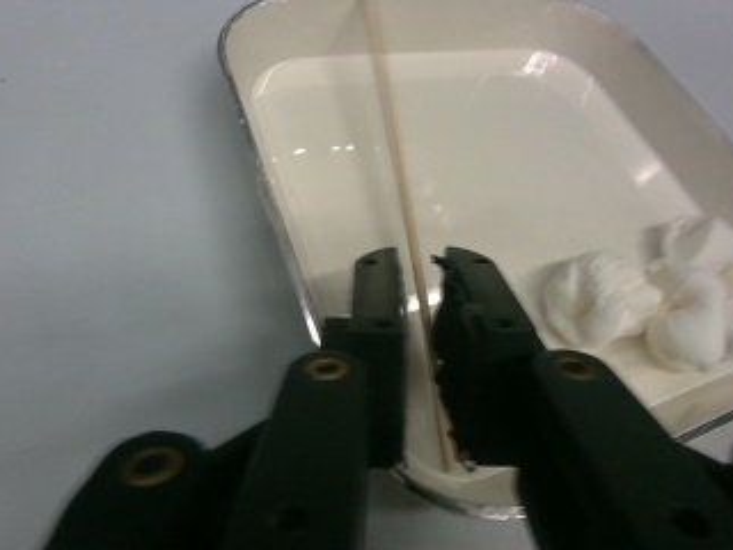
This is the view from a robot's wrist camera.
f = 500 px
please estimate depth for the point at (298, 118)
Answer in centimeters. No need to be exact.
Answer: 15
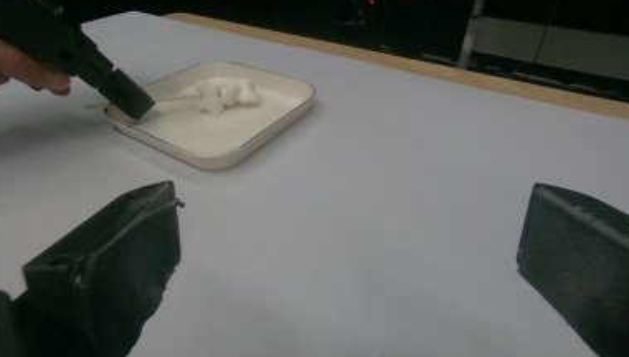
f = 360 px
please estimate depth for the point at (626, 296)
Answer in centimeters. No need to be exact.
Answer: 7
